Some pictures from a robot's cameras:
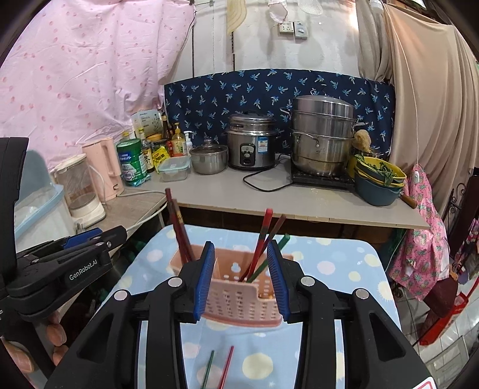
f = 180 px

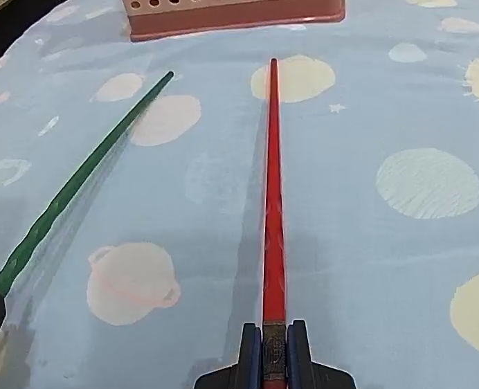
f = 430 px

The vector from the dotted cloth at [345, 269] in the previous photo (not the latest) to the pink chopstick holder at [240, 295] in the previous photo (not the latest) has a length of thirty centimetres.
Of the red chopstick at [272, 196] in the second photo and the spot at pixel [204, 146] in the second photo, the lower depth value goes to the red chopstick at [272, 196] in the second photo.
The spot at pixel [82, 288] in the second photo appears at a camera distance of eighteen centimetres.
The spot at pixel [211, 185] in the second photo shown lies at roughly twenty-one centimetres from the camera.
